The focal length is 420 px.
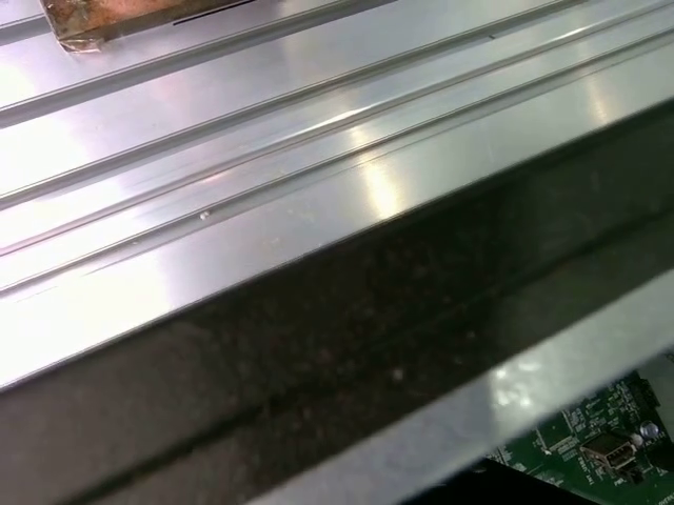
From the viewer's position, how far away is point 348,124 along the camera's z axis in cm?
21.5

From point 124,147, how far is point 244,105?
0.200ft

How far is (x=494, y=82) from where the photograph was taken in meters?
0.23

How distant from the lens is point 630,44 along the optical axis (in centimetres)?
24.4

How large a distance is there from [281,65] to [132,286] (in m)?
0.13

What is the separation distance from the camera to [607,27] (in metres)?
0.24

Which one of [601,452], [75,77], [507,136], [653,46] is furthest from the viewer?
[653,46]

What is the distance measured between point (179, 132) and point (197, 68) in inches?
1.36

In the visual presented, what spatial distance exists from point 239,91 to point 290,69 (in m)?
0.03

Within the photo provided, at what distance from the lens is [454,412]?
3.0cm

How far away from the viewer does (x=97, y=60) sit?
200 millimetres

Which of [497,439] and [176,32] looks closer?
[497,439]

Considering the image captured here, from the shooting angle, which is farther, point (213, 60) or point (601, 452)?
point (213, 60)

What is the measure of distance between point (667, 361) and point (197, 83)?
0.28m

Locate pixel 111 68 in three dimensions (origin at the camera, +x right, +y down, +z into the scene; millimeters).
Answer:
(-109, -92, 201)

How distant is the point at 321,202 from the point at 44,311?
0.14m

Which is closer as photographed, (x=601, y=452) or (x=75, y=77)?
(x=601, y=452)

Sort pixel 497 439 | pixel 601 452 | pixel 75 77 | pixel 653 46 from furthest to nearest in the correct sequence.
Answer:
pixel 653 46, pixel 75 77, pixel 601 452, pixel 497 439

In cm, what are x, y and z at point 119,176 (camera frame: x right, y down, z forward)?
(-10.2, -3.9, 19.6)

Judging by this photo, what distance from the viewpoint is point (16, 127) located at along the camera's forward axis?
7.56 inches

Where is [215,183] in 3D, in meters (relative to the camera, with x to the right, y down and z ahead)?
(-0.058, -0.036, 0.202)

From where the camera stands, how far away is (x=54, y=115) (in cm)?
19.5

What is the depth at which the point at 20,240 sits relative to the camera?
187 mm
